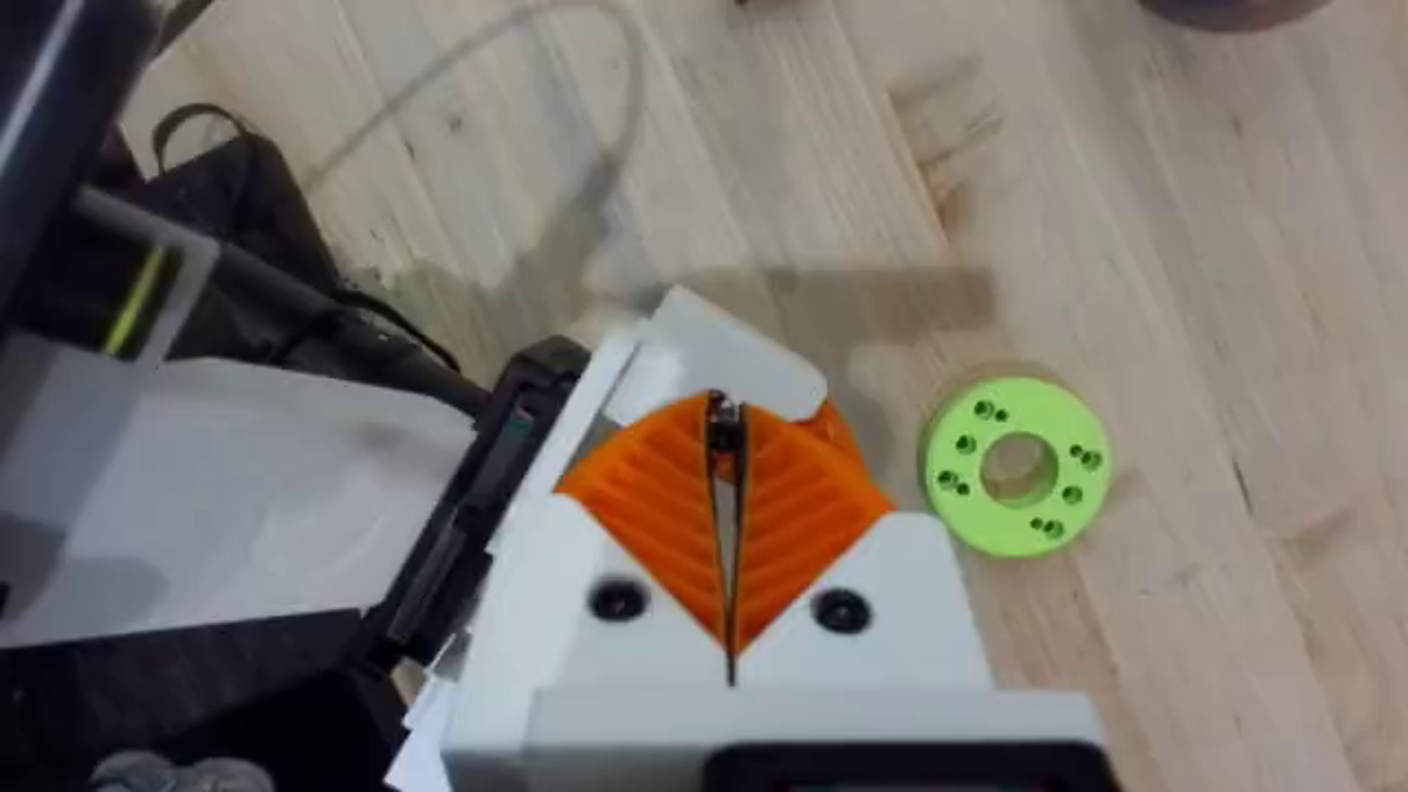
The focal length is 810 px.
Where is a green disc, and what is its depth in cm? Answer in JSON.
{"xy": [1019, 524], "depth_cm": 39.8}
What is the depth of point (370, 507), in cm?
19.7
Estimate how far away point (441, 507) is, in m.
0.213
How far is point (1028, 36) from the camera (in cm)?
38.5
